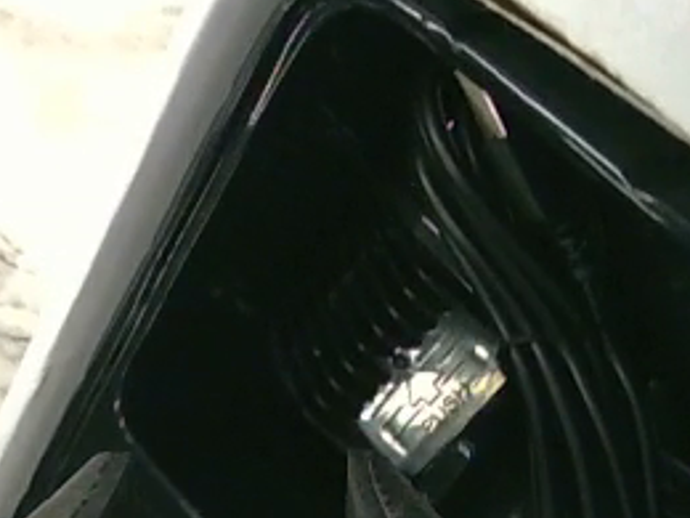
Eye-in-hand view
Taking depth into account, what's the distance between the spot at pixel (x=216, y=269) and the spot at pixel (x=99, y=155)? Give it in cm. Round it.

About 10 cm.

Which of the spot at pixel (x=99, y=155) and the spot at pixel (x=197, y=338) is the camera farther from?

The spot at pixel (x=99, y=155).

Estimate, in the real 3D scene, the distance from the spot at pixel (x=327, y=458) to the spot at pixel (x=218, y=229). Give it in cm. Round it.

About 4 cm.

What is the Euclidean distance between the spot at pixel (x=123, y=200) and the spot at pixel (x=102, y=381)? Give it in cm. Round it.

About 4 cm.

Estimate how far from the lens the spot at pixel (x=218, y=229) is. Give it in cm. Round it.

About 18 cm.

